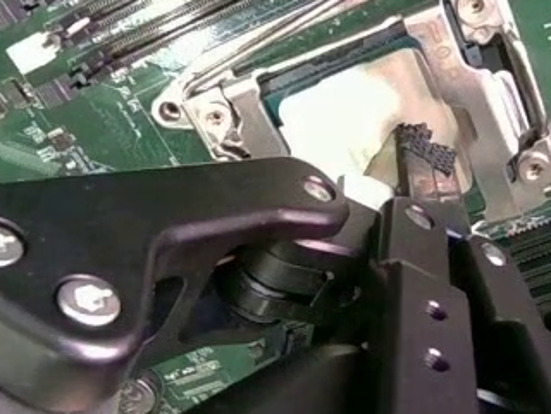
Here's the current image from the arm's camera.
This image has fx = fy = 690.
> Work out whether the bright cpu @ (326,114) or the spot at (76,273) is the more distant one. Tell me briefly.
The bright cpu @ (326,114) lies farther out.
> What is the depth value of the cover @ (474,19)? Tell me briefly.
Approximately 154 millimetres.
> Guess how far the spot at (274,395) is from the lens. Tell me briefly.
The depth is 79 millimetres.
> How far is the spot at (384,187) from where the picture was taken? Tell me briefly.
Roughly 142 millimetres from the viewpoint.
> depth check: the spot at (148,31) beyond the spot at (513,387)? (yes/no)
Yes.
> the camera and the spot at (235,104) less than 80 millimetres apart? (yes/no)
No.
